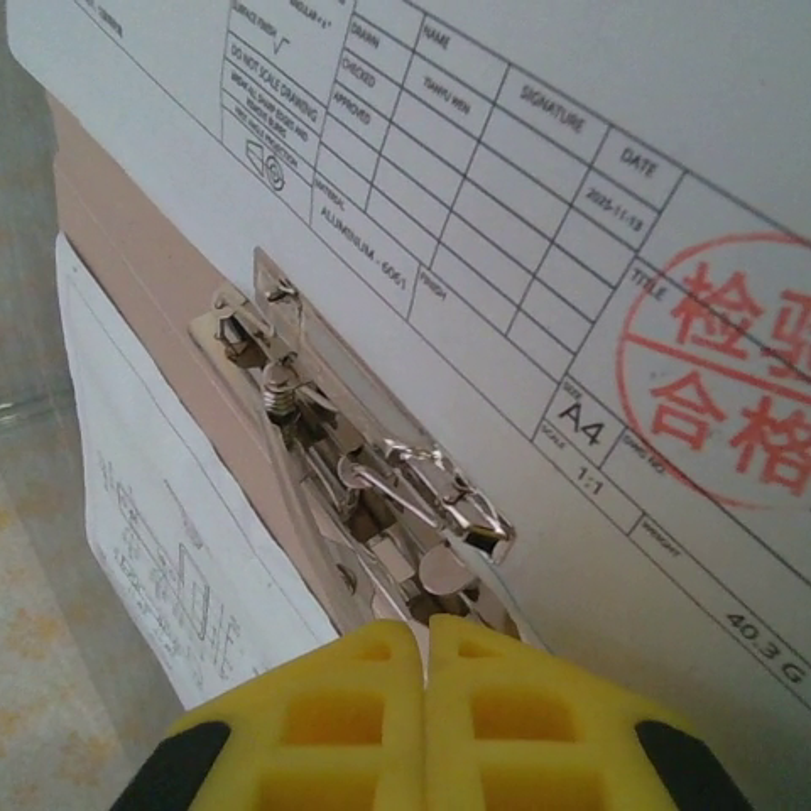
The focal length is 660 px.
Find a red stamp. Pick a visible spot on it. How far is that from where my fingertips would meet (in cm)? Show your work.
Where the fingertips would meet: pixel (435, 648), depth ~ 9.3 cm
Red stamp: pixel (761, 372), depth ~ 5.9 cm
Forward = object depth - fingertip depth = 5.9 - 9.3 = -3.4 cm
Right of the fingertips ~ 2.9 cm
Down from the fingertips ~ -3.8 cm
Straight-line distance = sqrt(forward**2 + right**2 + down**2) = sqrt((-3.4)**2 + 2.9**2 + (-3.8)**2) = 5.9 cm
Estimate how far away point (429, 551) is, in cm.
10.9
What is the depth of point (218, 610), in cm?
22.2
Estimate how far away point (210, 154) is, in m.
0.126
